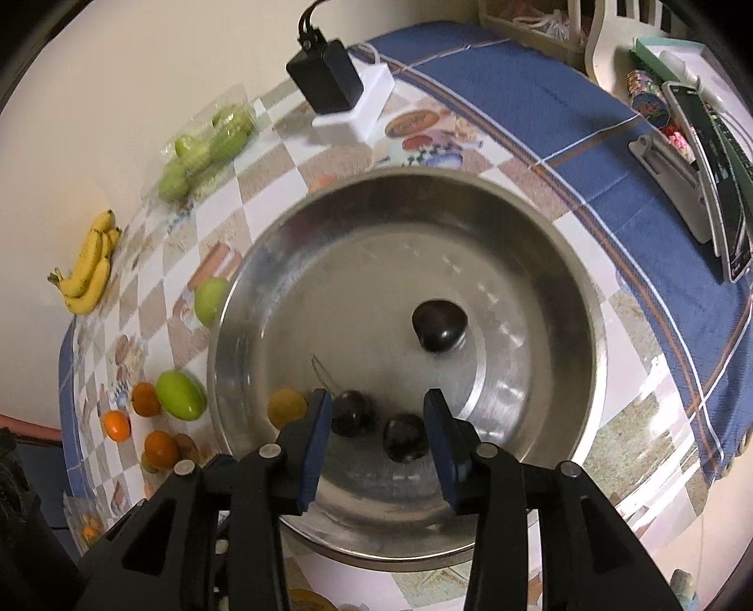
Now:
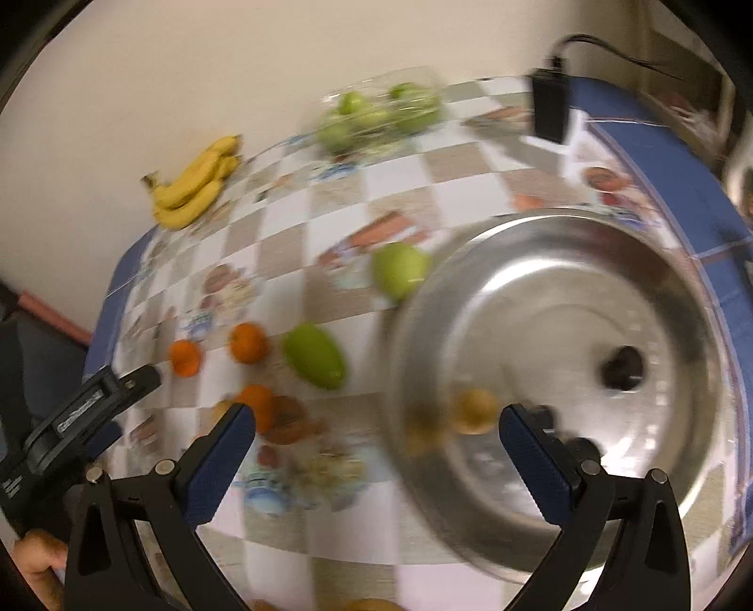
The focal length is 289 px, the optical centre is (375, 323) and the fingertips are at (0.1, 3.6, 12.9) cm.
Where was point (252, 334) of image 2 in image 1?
[142, 391]
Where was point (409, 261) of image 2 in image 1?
[206, 293]
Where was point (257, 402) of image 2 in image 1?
[159, 446]
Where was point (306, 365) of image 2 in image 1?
[171, 407]
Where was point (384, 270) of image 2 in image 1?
[198, 308]
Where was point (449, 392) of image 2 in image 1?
[266, 398]
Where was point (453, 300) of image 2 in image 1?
[247, 313]
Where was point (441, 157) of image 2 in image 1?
[253, 171]
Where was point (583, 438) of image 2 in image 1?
[407, 413]
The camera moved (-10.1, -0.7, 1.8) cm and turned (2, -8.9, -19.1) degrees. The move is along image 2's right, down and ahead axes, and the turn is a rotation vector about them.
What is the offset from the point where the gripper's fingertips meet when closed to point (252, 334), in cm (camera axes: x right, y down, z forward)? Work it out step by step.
In image 1: (142, 391)
Lens distortion: too large to triangulate
Depth by eye ≈ 22.1 cm
Right of the camera ≈ -10.0 cm
Down from the camera ≈ 0.9 cm
Offset = (right, down, depth) − fingertips = (-10.0, 0.9, 22.1) − (0.1, 3.6, 12.9) = (-10.1, -2.7, 9.2) cm
Between the fingers? no
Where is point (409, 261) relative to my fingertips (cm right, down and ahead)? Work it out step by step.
In image 1: (206, 293)
Lens distortion: too large to triangulate
Depth by eye ≈ 18.2 cm
Right of the camera = (x − centre x) × depth / focal length = (409 − 375) × 18.2 / 289 = 2.1 cm
Down from the camera = (y − centre y) × depth / focal length = (261 − 323) × 18.2 / 289 = -3.9 cm
Offset = (right, down, depth) − fingertips = (2.1, -3.9, 18.2) − (0.1, 3.6, 12.9) = (2.0, -7.5, 5.3) cm
Between the fingers? no
